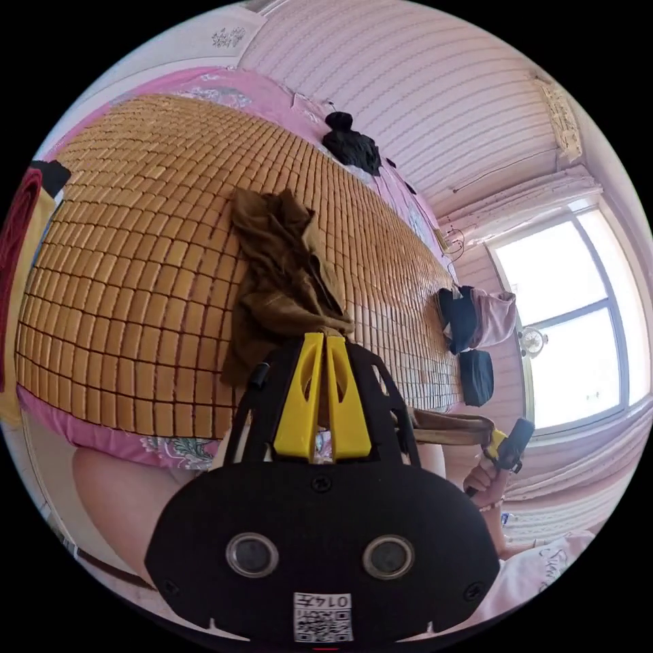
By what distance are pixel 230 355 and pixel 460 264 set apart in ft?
9.009

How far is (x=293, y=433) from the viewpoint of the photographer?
0.064 metres

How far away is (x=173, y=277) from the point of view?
214mm

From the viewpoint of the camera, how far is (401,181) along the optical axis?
1.280 metres

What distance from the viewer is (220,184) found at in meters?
0.284

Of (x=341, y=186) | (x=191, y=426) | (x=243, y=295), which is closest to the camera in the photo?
(x=191, y=426)

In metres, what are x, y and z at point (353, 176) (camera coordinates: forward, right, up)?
(0.684, 0.103, 0.698)

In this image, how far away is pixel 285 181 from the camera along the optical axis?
39.8 cm

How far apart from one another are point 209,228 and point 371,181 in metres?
0.924

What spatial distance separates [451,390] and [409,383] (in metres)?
0.457

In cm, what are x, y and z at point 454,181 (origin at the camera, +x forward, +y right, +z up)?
(152.6, 145.8, 176.3)

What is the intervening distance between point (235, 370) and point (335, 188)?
64.1 cm

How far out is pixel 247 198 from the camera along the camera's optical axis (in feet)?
1.006

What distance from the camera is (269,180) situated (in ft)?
1.203

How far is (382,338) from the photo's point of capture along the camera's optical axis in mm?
500

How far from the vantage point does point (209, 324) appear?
0.242 m

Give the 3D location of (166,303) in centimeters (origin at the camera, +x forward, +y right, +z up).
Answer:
(20.5, -22.6, 4.0)

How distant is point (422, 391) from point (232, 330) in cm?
60.3

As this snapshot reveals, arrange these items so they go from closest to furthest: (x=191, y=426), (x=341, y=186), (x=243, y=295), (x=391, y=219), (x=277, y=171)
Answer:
(x=191, y=426)
(x=243, y=295)
(x=277, y=171)
(x=341, y=186)
(x=391, y=219)

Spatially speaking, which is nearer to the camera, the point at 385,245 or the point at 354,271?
the point at 354,271

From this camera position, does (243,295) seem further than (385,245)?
No

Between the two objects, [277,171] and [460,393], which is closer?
[277,171]

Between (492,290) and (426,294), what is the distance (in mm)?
1758
